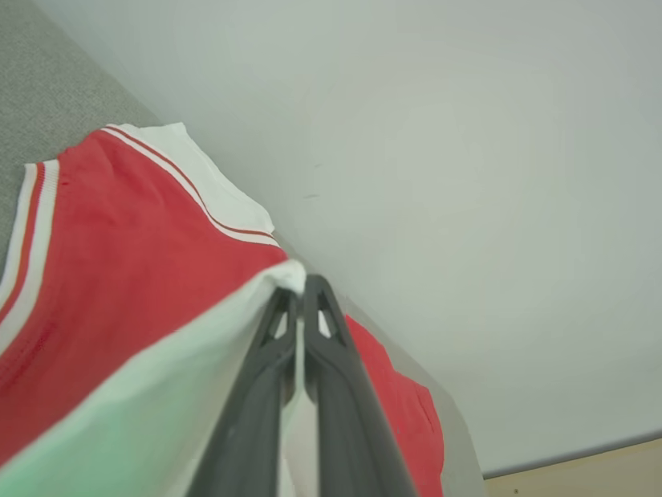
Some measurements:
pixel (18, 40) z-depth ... 0.217 m.
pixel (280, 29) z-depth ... 0.411 m.
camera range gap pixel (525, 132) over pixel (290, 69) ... 0.079 m.
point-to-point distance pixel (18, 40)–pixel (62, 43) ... 0.053 m.
